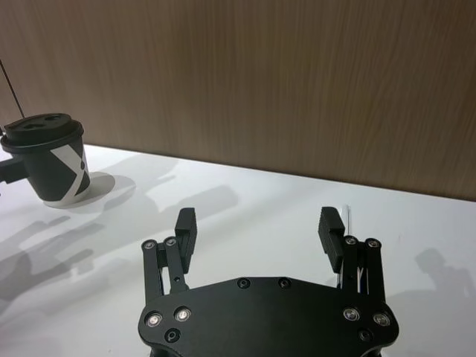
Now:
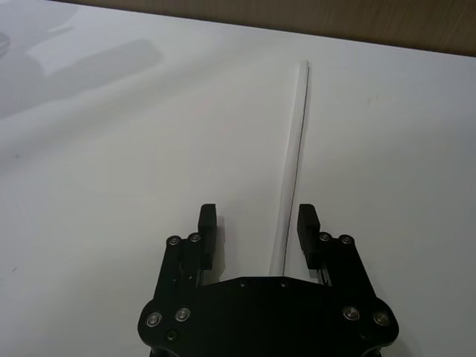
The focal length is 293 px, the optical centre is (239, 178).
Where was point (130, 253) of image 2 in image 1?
out of view
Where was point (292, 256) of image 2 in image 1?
out of view
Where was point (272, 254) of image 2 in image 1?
out of view
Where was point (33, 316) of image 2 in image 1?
out of view
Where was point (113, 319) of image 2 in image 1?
out of view
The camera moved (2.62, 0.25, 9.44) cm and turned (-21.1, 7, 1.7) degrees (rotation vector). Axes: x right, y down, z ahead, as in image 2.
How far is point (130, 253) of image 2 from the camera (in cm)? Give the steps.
Match in image 1: out of view, so can't triangulate
Estimated depth ~ 17.8 cm
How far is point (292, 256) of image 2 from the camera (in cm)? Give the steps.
Match in image 1: out of view, so can't triangulate
Estimated depth ~ 17.7 cm
